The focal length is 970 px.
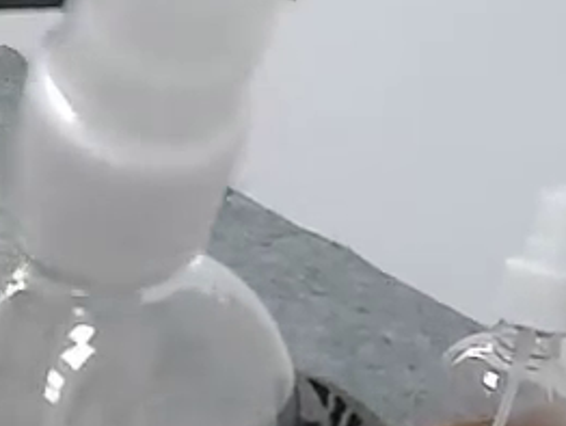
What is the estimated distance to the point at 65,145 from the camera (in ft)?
0.318

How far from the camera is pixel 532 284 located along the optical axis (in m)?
0.308

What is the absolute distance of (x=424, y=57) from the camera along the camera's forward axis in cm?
58.0

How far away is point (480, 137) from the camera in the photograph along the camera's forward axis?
56.6cm

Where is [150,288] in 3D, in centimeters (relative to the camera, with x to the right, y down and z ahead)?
(-1.5, 0.9, 11.0)

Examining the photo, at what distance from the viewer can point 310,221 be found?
65.0 centimetres

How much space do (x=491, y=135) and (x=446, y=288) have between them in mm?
95

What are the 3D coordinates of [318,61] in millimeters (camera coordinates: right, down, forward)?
(23, -97, 626)

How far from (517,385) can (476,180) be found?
10.14 inches

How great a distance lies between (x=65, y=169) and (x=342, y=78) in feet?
1.734

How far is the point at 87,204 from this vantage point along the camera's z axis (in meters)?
0.100

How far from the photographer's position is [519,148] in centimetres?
55.2

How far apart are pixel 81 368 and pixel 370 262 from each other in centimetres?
52.6

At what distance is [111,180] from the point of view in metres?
0.098
